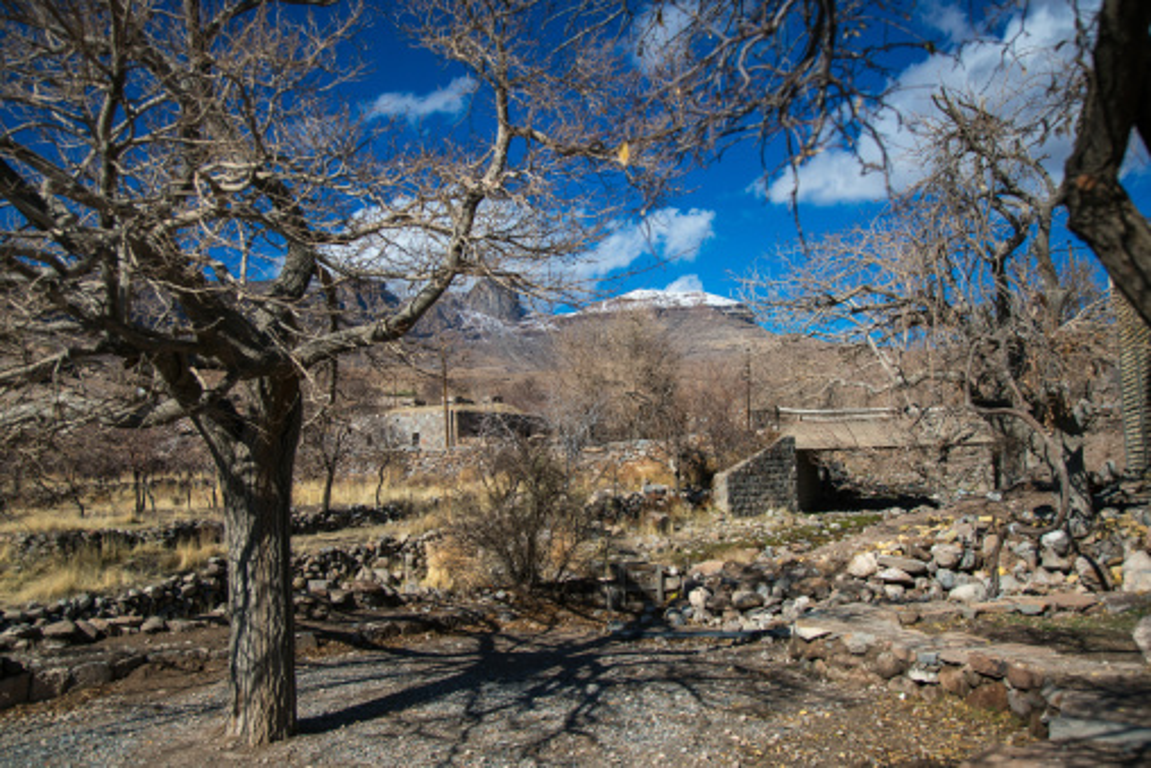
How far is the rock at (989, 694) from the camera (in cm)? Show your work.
Endpoints: (965, 698), (1008, 698)
Physical size ~ 35.1 cm
Apparent size = 1008 - 965 = 43 px
Focal length ~ 750 px
Distance from the camera = focal length * physical size / apparent size = 750 * 35.1 / 43 = 612.2 cm
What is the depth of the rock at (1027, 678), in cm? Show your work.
Endpoints: (1006, 676), (1043, 676)
Physical size ~ 29.6 cm
Apparent size = 1043 - 1006 = 37 px
Distance from the camera = focal length * physical size / apparent size = 750 * 29.6 / 37 = 600.0 cm
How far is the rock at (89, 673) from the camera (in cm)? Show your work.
Endpoints: (72, 677), (112, 671)
Physical size ~ 41.1 cm
Apparent size = sqrt((112 - 72)**2 + (677 - 671)**2) = 40 px
Distance from the camera = focal length * physical size / apparent size = 750 * 41.1 / 40 = 770.6 cm
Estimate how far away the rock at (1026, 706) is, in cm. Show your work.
Endpoints: (1008, 703), (1045, 703)
Physical size ~ 29.1 cm
Apparent size = 1045 - 1008 = 37 px
Distance from the camera = focal length * physical size / apparent size = 750 * 29.1 / 37 = 589.9 cm
